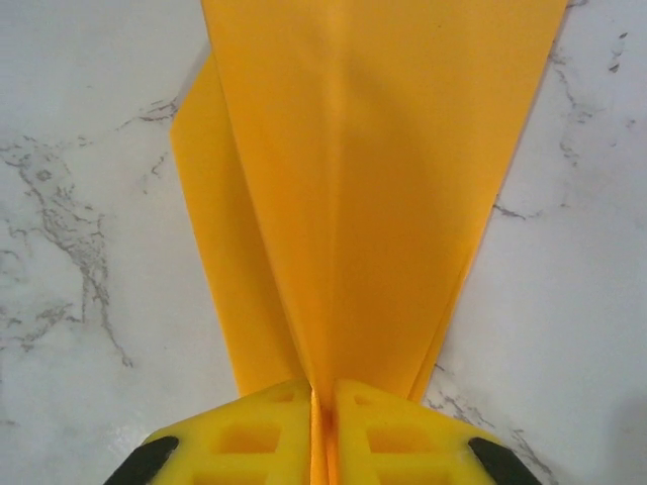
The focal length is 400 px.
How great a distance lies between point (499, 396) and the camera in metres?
0.090

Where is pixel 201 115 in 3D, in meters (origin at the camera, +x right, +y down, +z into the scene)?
(-0.038, -0.040, 0.123)

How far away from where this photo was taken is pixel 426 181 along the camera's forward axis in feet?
0.336

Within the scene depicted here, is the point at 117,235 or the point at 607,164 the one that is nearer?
the point at 607,164

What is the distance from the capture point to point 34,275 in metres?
0.121

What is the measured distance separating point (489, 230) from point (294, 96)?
2.61 inches

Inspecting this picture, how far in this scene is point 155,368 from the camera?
0.106 metres

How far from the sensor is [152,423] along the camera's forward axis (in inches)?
4.04

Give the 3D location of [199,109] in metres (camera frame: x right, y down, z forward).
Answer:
(-0.039, -0.043, 0.124)

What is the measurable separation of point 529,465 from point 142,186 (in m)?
0.125

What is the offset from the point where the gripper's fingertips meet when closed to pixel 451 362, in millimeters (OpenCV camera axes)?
(29, -9, 0)

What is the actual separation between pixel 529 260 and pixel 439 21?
0.072m

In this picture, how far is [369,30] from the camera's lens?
0.385ft

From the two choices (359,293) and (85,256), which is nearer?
(359,293)

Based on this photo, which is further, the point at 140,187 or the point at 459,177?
the point at 140,187

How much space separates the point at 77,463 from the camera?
0.104m

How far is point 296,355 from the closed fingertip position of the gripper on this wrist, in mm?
12

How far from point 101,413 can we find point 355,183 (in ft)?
0.301

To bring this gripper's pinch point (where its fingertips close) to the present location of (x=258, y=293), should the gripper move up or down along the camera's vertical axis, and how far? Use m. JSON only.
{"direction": "up", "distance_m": 0.024}

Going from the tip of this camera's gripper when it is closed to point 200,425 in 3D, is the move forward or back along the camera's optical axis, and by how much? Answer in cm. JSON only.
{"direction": "back", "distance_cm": 2.6}

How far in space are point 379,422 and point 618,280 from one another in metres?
0.066

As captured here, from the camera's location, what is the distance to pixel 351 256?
0.329ft

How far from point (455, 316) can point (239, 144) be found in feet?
0.250

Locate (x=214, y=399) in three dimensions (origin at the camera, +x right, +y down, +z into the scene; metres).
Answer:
(-0.028, 0.039, 0.101)

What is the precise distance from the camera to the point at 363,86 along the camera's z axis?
112mm
